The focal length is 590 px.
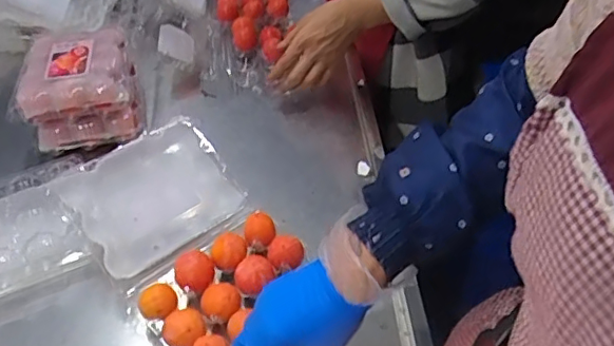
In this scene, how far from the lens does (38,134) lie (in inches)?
31.37

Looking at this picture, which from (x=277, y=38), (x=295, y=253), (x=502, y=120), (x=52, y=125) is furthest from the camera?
(x=277, y=38)

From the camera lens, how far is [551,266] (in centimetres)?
25.1

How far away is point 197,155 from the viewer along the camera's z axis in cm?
75.5

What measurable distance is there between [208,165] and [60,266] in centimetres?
21.3

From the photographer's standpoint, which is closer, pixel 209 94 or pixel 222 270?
pixel 222 270

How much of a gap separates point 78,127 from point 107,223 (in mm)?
205

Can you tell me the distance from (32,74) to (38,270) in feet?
0.928

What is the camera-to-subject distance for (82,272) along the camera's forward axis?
2.215 ft

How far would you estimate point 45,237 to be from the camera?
0.675 metres

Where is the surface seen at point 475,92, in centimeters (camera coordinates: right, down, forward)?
(30.3, -14.6, 106.1)

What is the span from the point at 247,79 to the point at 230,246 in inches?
15.47

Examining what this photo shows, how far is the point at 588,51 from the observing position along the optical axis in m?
0.257

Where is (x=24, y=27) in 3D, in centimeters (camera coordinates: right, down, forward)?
(-48.4, -24.9, 100.4)

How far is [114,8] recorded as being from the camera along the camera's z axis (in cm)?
103.5

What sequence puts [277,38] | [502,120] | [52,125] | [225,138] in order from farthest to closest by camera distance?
1. [277,38]
2. [225,138]
3. [52,125]
4. [502,120]

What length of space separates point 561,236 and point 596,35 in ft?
0.289

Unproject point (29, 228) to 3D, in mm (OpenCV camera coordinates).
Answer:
(-320, 64, 673)

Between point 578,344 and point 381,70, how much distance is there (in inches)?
30.91

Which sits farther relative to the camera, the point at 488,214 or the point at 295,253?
the point at 295,253

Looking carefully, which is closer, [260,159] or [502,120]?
[502,120]

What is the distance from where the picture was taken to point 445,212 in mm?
455

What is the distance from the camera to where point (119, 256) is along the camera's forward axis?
64.8cm
